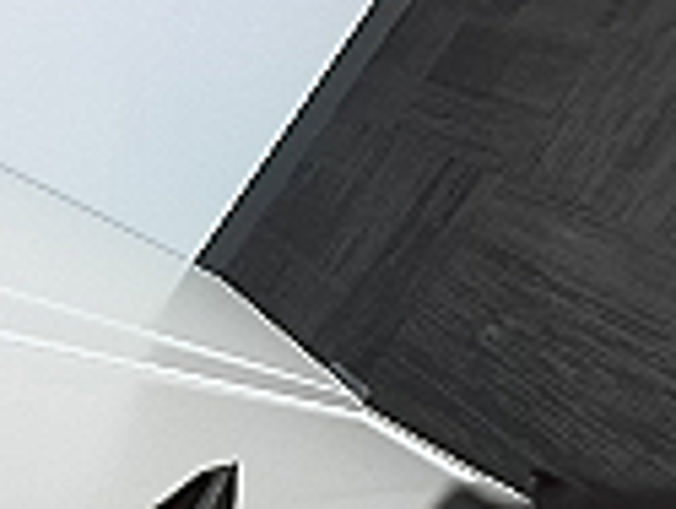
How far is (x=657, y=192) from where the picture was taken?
830 millimetres

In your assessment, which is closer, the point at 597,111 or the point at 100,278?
the point at 100,278

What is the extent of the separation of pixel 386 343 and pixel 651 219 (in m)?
0.509

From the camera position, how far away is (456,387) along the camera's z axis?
0.866m

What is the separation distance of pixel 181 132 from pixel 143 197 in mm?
161

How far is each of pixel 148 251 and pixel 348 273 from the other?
428 millimetres

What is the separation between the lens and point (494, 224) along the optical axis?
0.941m

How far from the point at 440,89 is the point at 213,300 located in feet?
2.307

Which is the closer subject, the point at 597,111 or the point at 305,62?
the point at 597,111

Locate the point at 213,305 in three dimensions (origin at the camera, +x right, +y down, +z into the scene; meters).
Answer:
(-0.232, 0.096, 0.867)

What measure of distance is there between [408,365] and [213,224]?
57.7 cm

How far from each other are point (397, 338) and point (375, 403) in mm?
133

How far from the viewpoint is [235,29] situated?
0.980 metres

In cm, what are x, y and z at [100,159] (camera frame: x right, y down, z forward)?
(-46.5, -18.5, 89.8)

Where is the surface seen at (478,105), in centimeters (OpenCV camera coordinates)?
(30.5, -32.4, 104.9)

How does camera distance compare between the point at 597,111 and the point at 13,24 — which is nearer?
the point at 13,24

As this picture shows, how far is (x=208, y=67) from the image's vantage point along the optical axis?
97.4 centimetres

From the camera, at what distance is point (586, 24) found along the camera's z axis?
998 mm

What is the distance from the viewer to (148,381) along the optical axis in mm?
446

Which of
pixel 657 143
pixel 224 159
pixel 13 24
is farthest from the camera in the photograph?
pixel 224 159

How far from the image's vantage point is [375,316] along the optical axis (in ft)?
3.244

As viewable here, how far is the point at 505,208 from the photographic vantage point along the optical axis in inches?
37.07

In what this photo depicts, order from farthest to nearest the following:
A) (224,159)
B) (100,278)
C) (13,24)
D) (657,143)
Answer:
(224,159) → (657,143) → (13,24) → (100,278)
